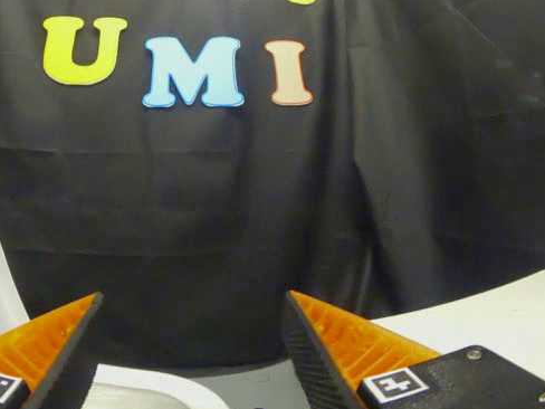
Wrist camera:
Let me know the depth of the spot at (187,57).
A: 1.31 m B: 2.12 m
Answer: A: 1.31 m
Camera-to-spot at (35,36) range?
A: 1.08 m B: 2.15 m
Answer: A: 1.08 m
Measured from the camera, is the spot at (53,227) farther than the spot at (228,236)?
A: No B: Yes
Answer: A: No
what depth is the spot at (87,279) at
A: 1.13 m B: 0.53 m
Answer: A: 1.13 m
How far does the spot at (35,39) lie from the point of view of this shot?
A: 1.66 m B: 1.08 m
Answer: B: 1.08 m
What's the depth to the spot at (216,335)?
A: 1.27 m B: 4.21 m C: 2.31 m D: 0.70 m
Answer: A: 1.27 m
